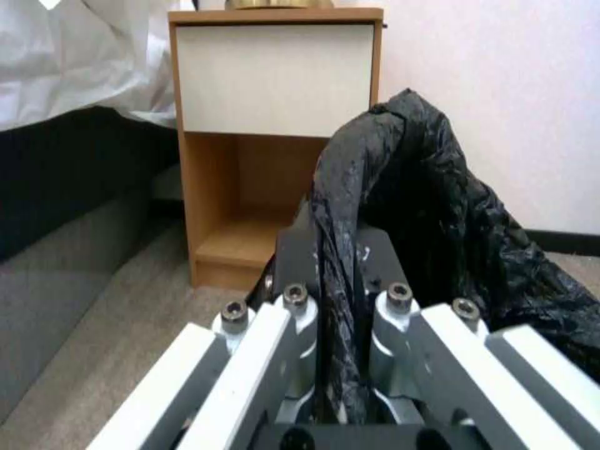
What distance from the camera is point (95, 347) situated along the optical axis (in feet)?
1.793

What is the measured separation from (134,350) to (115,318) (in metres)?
0.106

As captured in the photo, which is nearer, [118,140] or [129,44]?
[129,44]

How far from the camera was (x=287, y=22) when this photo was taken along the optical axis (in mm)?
524

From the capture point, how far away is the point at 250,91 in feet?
1.854

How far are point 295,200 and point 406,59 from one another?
42.0 centimetres

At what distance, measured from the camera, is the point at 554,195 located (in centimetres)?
80.7

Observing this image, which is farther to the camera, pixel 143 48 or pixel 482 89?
pixel 482 89

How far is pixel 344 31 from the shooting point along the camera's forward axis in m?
0.511

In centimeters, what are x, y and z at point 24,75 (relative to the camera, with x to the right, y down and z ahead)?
(-30.8, -12.6, 34.1)

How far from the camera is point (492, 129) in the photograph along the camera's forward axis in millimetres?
795

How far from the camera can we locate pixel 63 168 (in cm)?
46.0

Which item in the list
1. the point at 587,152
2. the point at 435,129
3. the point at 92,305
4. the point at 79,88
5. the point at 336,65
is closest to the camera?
the point at 435,129

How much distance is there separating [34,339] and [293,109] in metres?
0.508

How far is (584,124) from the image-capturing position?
75.0 cm

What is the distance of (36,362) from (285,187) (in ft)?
2.062

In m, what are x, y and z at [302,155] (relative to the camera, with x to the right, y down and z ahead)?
(0.013, -0.149, 0.881)

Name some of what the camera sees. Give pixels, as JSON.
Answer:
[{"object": "black bag", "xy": [340, 294]}]
